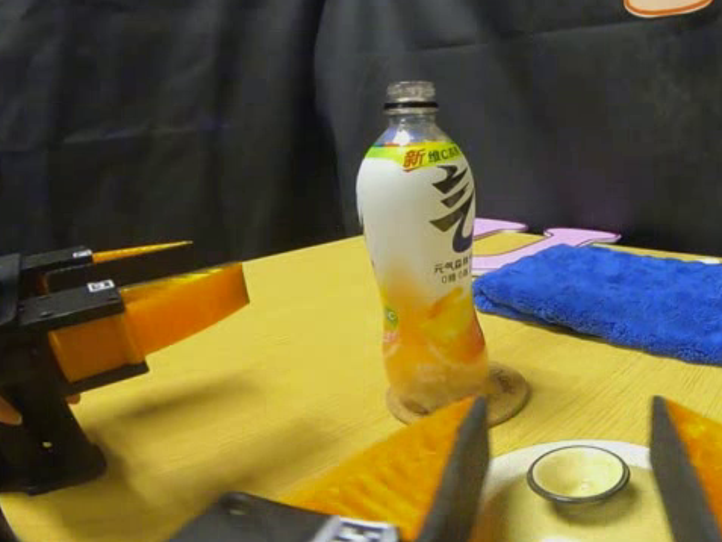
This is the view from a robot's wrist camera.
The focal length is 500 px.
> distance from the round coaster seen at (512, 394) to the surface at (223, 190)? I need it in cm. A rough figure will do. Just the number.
85
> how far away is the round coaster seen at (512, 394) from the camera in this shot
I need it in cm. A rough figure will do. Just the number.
31
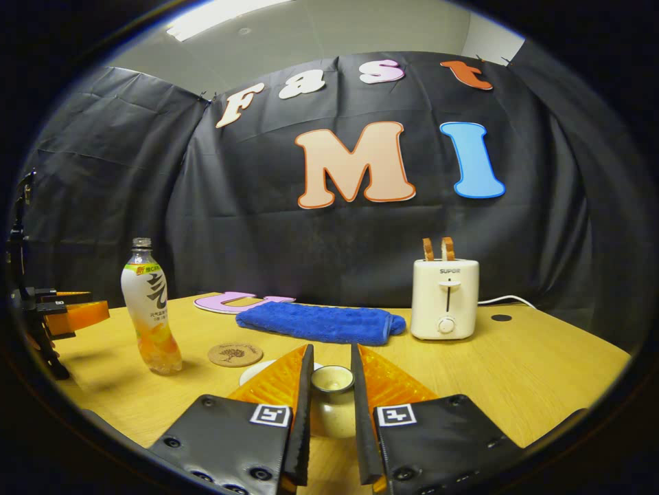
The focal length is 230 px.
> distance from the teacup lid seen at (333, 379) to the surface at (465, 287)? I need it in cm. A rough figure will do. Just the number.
33
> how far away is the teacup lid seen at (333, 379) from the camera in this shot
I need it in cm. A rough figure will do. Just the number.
11
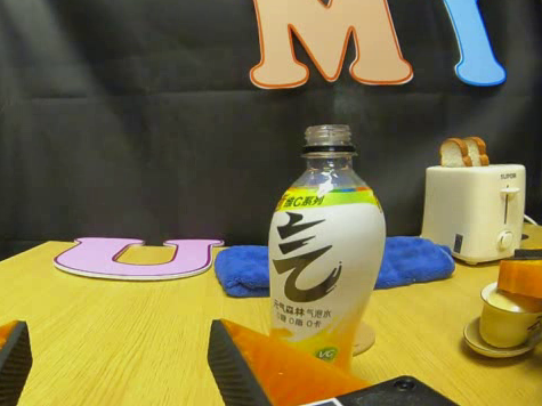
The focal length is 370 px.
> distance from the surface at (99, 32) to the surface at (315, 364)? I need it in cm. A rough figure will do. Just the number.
77
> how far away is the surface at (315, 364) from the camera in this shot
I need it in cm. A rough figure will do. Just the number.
12
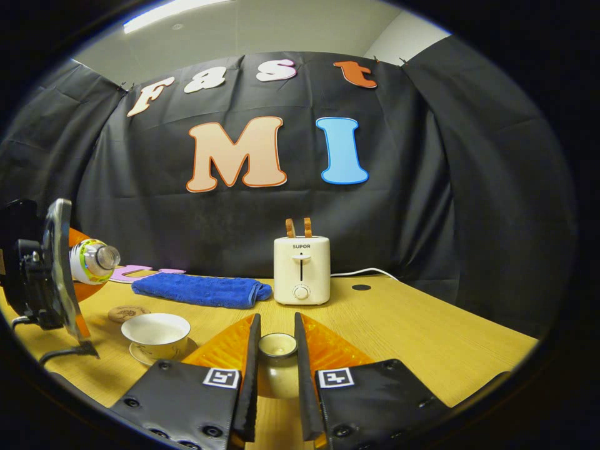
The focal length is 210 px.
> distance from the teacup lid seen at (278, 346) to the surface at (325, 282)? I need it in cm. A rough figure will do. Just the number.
33
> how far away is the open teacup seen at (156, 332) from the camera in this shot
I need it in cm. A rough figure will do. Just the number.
16
